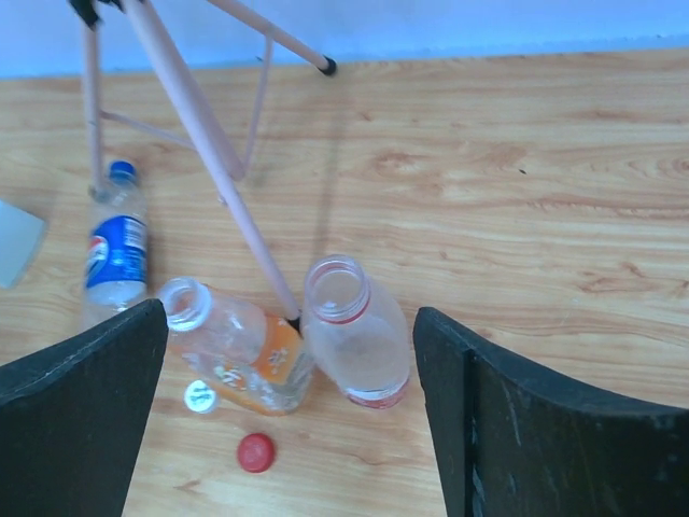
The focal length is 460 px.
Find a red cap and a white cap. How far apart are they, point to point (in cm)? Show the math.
Red cap: at (255, 447), depth: about 39.5 cm
White cap: at (201, 399), depth: about 42.4 cm
Gap across the image: about 6.2 cm
Depth gap = 42.4 - 39.5 = 2.9 cm
Distance = sqrt(gap across the image^2 + depth gap^2) = sqrt(6.2^2 + 2.9^2) = 6.8 cm
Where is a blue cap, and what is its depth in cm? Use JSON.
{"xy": [122, 172], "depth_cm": 53.7}
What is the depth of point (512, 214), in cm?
44.9
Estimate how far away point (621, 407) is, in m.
0.066
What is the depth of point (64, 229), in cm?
56.3
